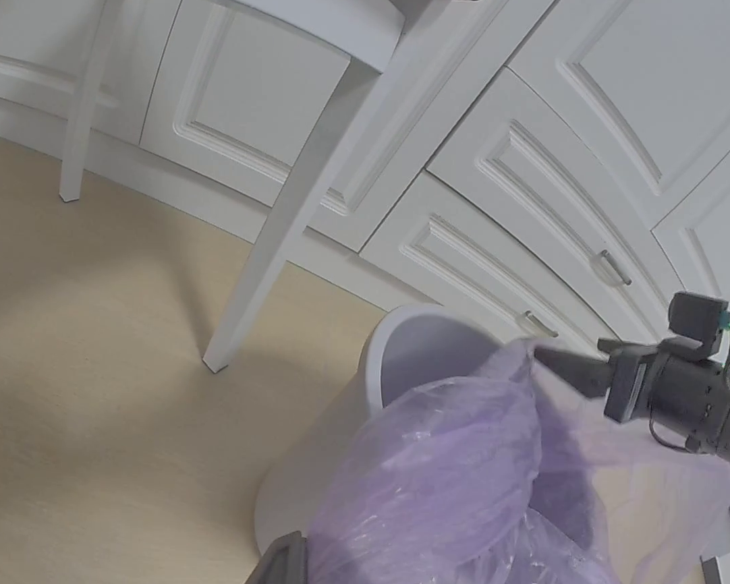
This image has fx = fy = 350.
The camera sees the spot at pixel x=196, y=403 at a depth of 13.3 inches.
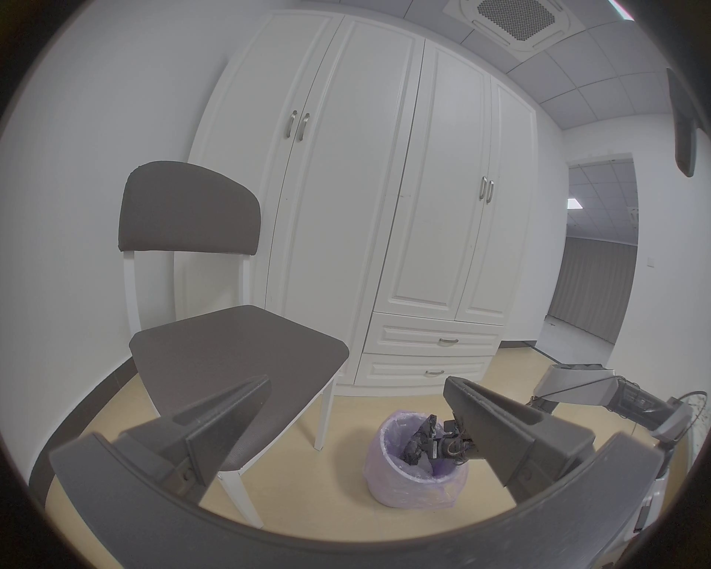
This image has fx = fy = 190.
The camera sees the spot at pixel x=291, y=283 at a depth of 25.9 inches.
